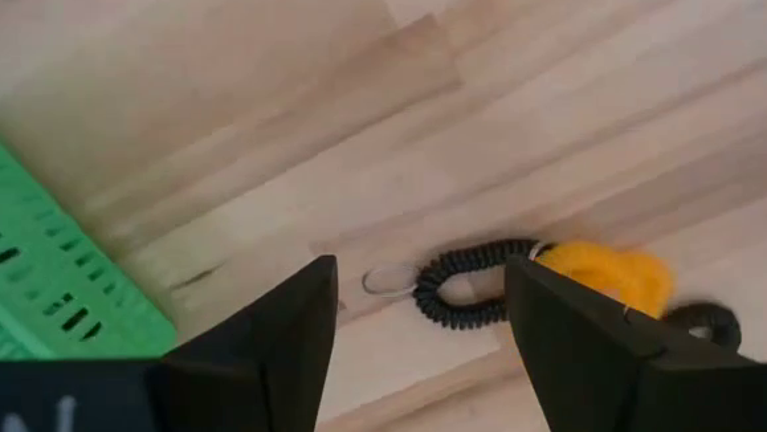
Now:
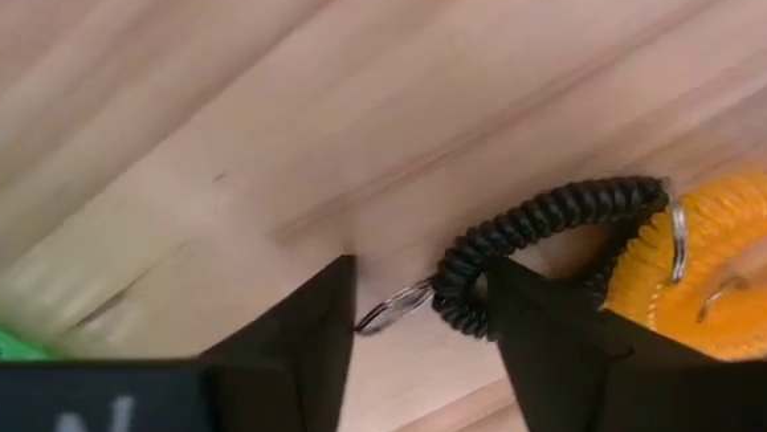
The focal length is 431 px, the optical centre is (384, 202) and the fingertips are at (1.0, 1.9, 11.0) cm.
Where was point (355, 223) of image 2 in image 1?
[368, 245]
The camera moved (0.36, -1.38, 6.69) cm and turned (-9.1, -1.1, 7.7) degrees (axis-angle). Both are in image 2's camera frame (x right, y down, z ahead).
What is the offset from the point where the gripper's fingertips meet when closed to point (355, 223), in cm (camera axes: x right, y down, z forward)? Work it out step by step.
Match in image 1: (368, 245)
Lens distortion: small
Corrected for the turn = (368, 245) rotated by (9.1, 1.1, -7.7) degrees = (378, 178)
Shift in y = 178 - 223 = -45 px
Pixels from centre = 178 - 202 = -24 px
Depth = (focal length * move down - pixels from centre * move ahead) / shift = (431 * (-1.38) - (-24) * 6.69) / (-45) = (-594.78 - (-160.56)) / (-45) = -434.22 / (-45) = 9.6 cm
Right of the camera = (x - centre x) * depth / focal length = (355 - 384) * 9.6 / 431 = -0.6 cm
Down from the camera = (y - centre y) * depth / focal length = (223 - 202) * 9.6 / 431 = 0.5 cm
Offset = (right, down, depth) - fingertips = (-0.6, 0.5, 9.6) - (1.0, 1.9, 11.0) = (-1.6, -1.4, -1.4) cm
Is that point where the fingertips would close? no
